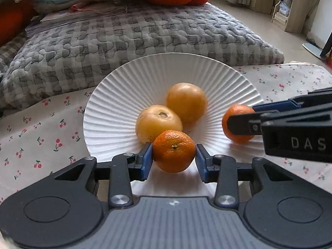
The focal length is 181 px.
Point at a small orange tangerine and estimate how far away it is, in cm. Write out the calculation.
Location: (174, 150)
Edges: (174, 130), (174, 173)
Size in the image = 173 - 130 = 43 px
Physical size ≈ 3.4 cm
Distance = focal length * physical size / size in the image = 181 * 3.4 / 43 = 14.3 cm
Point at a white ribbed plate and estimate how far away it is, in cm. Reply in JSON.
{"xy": [130, 85], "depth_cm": 23.5}
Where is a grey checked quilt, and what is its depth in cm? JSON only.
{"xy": [130, 37], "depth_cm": 27.3}
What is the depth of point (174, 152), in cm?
13.3
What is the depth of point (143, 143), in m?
0.18
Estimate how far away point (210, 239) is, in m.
0.04
